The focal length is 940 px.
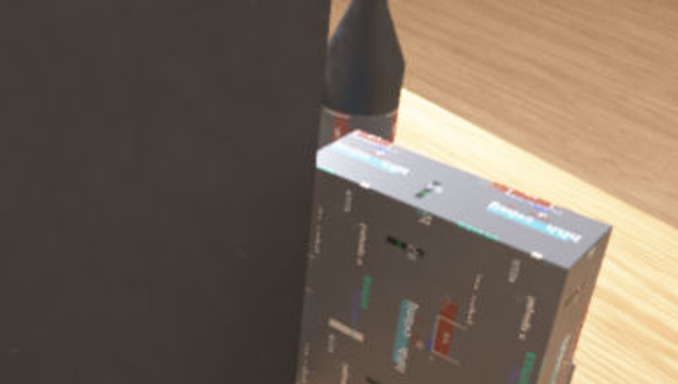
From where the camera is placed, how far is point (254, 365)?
0.573 meters

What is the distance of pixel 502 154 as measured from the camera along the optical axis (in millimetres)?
1137

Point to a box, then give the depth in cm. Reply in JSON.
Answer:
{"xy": [434, 344], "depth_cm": 54.2}

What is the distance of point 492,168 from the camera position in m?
1.103

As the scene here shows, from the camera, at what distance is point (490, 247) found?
0.496 metres

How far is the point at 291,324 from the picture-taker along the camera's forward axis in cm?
58.2
